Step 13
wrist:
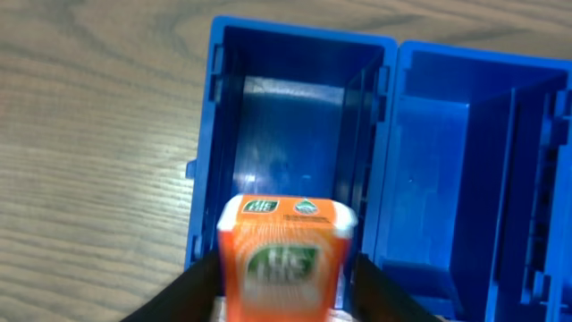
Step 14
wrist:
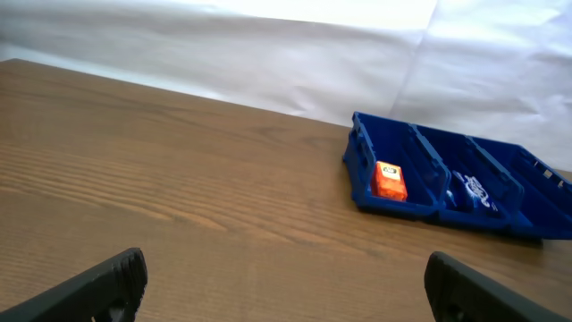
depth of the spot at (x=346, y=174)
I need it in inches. 18.2 in.
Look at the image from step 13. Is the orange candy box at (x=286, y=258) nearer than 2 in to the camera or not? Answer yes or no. No.
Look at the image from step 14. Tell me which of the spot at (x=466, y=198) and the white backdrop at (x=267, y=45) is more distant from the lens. The white backdrop at (x=267, y=45).
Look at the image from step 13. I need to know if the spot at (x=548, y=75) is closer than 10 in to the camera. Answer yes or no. Yes.
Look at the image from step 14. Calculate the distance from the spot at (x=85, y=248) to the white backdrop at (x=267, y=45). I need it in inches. 17.3 in.
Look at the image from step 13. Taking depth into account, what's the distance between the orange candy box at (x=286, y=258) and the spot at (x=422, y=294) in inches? 7.0 in.
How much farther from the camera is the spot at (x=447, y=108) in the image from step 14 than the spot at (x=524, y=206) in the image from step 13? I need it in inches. 16.1 in.
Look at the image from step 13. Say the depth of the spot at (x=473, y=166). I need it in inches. 8.6 in.
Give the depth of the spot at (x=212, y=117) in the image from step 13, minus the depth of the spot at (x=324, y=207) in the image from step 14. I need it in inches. -9.3 in.
